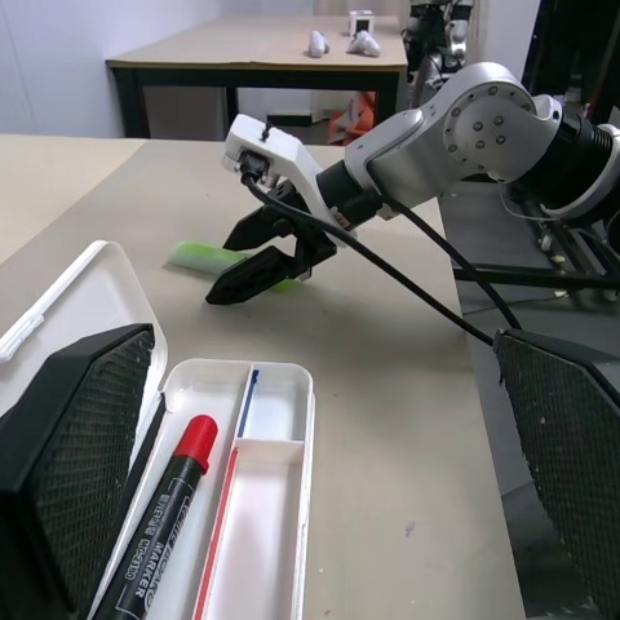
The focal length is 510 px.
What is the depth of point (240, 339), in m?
0.37
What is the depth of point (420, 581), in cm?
22.5
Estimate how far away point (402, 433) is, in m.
0.30
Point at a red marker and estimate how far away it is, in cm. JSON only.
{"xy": [134, 581], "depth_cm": 20.4}
